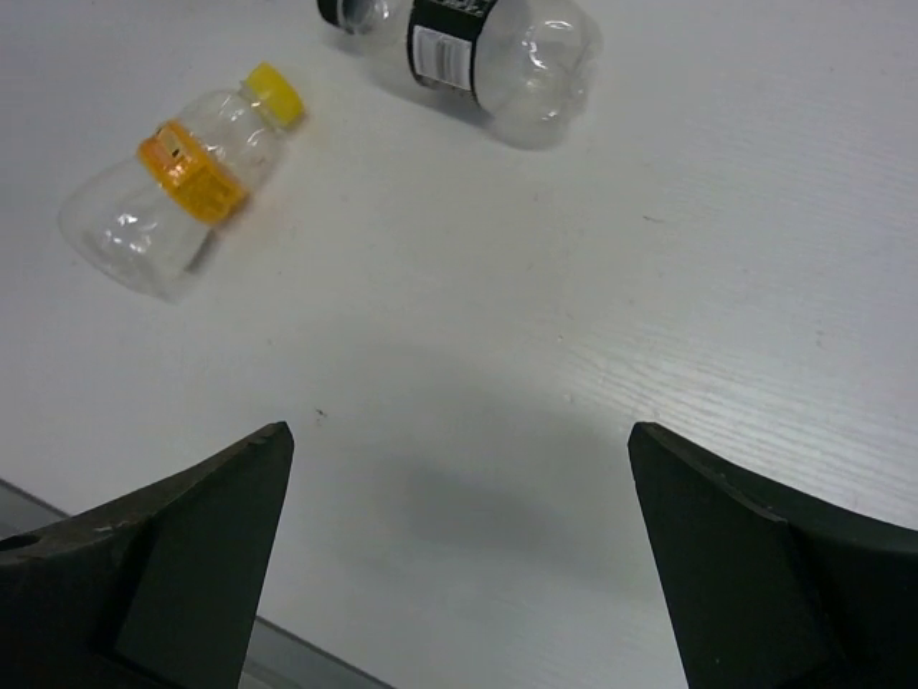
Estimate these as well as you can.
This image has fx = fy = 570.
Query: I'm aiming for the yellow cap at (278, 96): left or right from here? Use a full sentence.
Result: The side of the gripper that the yellow cap at (278, 96) is on is the left.
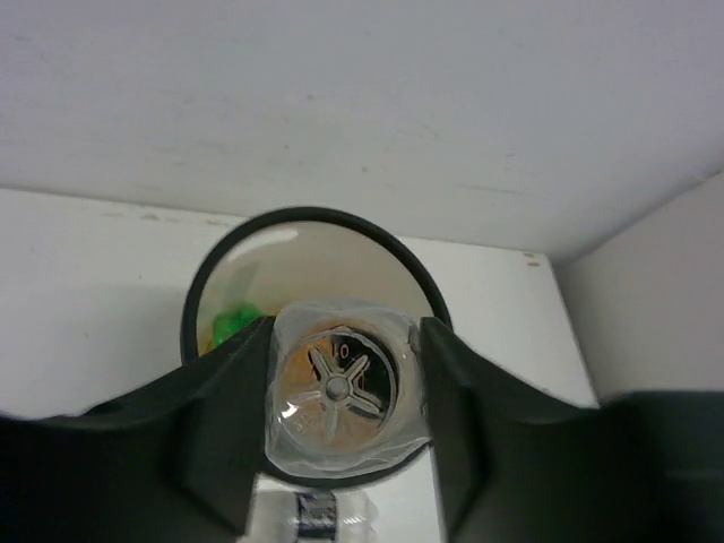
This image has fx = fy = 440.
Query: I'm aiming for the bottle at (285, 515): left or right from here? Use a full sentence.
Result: The side of the gripper that the bottle at (285, 515) is on is the left.
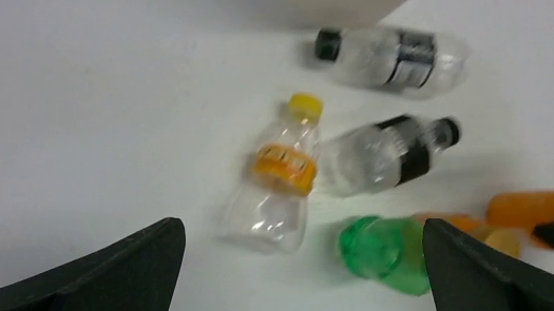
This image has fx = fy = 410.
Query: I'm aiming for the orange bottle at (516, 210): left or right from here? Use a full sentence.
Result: The side of the gripper that the orange bottle at (516, 210) is on is the right.
